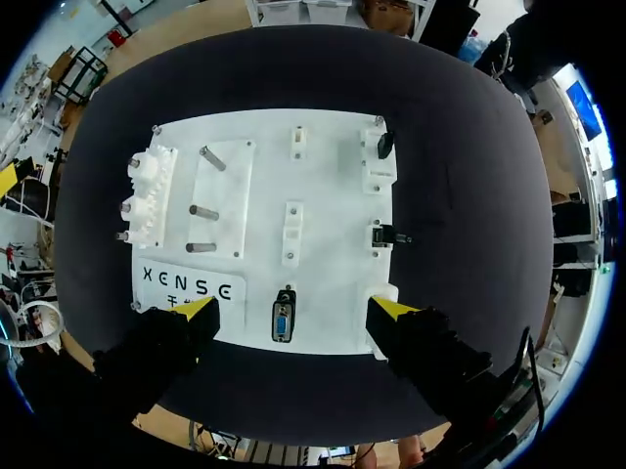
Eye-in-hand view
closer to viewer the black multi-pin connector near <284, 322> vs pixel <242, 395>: the black multi-pin connector near <284, 322>
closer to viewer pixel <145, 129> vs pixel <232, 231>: pixel <232, 231>
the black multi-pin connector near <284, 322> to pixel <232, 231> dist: 9.7 cm
